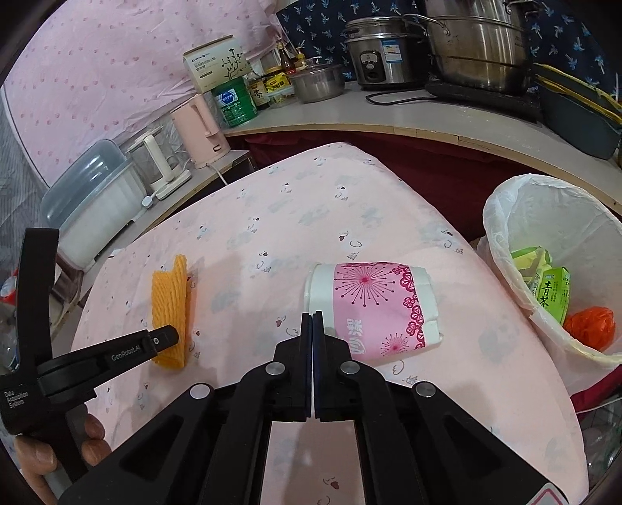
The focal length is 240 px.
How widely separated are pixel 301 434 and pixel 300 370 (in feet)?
0.29

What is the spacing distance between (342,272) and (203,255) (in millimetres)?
219

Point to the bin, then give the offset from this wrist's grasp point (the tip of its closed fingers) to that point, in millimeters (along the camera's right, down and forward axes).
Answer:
(505, 217), offset (180, -78, 41)

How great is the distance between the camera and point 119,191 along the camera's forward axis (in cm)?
53.2

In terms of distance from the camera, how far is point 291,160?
0.42 meters

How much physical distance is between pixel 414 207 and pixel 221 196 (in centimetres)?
33.3

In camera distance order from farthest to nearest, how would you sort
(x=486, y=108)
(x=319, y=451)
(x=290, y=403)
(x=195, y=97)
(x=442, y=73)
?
(x=195, y=97) > (x=442, y=73) > (x=486, y=108) > (x=319, y=451) > (x=290, y=403)

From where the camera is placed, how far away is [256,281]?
0.24 meters

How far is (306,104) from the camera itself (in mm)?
671

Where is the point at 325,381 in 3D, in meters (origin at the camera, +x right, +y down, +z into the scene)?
(0.004, 0.043, 0.078)

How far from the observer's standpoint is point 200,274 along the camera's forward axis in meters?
0.28

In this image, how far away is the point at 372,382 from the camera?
73 mm

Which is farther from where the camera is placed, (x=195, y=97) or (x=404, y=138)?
(x=195, y=97)

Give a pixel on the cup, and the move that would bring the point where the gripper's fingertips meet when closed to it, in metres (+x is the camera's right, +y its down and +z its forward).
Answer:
(373, 306), offset (0.037, -0.008, 0.017)

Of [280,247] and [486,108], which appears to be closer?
[280,247]

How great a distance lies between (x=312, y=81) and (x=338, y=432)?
32.76 inches

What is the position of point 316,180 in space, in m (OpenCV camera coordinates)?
(0.006, -0.117, 0.336)

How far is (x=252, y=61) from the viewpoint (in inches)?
33.58

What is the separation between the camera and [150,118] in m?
0.65
